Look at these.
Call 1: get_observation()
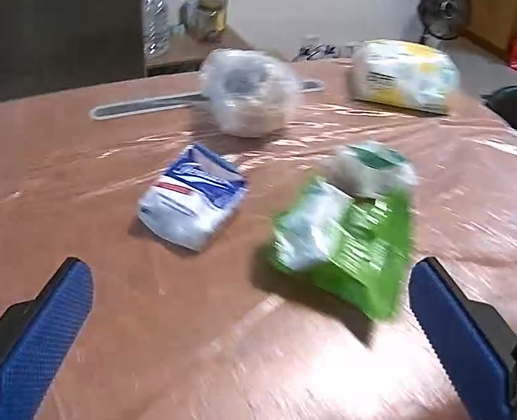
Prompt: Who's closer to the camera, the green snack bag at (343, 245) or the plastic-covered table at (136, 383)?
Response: plastic-covered table

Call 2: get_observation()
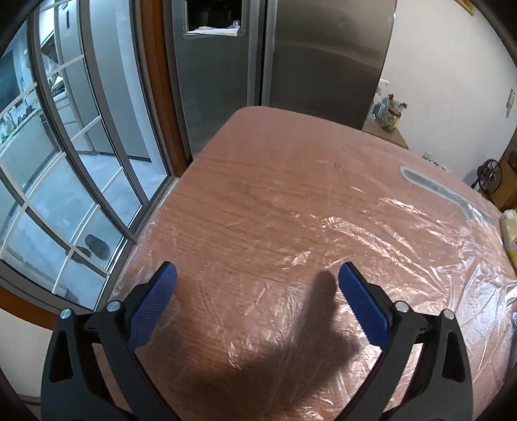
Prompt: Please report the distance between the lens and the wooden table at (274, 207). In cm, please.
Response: 14.4

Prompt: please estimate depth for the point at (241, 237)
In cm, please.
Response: 12.9

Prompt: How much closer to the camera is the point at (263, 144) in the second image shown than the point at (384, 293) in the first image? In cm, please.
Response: 4.6

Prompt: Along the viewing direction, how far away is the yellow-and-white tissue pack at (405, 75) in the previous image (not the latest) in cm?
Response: 41.6

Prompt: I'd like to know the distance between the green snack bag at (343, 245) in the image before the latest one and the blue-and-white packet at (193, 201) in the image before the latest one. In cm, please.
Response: 10.3

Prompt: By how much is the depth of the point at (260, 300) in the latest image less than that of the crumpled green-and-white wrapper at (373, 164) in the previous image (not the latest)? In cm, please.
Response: 20.0

